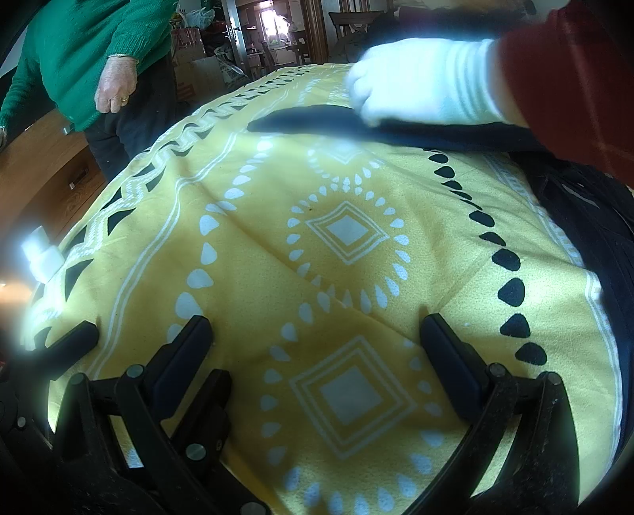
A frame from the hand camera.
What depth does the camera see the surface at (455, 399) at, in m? 0.061 meters
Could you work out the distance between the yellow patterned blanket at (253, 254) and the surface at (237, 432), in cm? 8.9 centimeters
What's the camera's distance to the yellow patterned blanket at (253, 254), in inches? 5.1 inches
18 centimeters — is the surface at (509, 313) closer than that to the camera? yep
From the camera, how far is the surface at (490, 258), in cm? 10.1 centimeters
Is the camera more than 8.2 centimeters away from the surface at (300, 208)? yep
